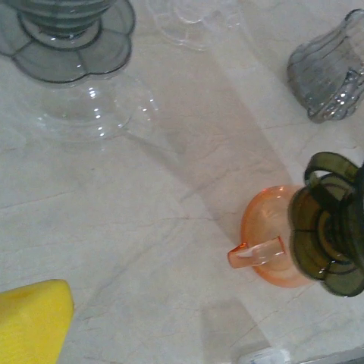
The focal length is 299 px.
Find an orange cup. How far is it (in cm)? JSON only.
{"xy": [272, 250], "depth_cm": 23.7}
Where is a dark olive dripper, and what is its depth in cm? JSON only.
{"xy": [333, 239], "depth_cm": 21.6}
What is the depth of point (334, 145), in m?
0.380
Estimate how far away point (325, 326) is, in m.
0.313
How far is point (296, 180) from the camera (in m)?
0.347
